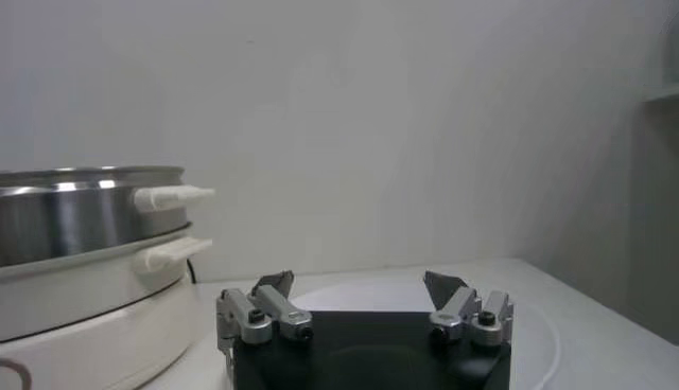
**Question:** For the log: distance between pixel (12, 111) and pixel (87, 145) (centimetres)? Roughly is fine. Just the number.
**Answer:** 17

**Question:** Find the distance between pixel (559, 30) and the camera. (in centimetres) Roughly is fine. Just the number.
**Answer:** 63

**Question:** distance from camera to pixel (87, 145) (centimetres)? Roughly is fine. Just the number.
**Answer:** 70

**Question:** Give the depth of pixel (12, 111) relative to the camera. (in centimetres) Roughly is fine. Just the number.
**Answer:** 70

